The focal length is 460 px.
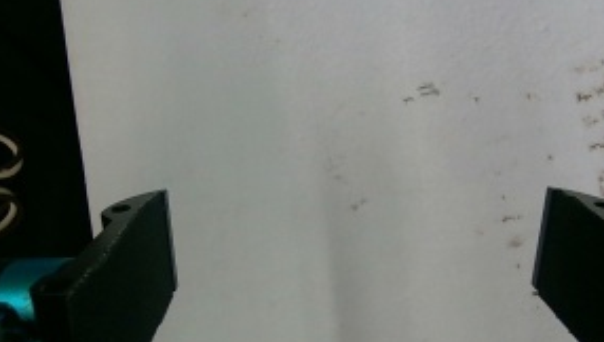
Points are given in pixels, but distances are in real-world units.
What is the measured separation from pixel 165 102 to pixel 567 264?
180 millimetres

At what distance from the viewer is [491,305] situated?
0.190m

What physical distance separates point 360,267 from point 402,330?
3.2cm

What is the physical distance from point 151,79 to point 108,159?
0.043m

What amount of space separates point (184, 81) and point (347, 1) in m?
0.084

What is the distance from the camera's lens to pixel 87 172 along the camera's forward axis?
0.713 ft

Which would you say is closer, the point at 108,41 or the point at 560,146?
the point at 560,146

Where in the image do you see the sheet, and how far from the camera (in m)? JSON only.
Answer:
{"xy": [366, 60], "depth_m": 0.209}

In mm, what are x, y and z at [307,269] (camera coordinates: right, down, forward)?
(2, 43, 201)

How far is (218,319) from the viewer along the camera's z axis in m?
0.202

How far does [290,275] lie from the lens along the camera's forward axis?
0.659 feet

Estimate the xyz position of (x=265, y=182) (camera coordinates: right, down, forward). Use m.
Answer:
(-0.017, 0.005, 0.207)

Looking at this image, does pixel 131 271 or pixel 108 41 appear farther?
pixel 108 41

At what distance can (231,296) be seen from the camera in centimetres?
20.3

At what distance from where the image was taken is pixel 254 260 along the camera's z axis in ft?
0.667

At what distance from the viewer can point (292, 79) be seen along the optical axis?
0.693 feet

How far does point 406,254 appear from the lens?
0.197 m
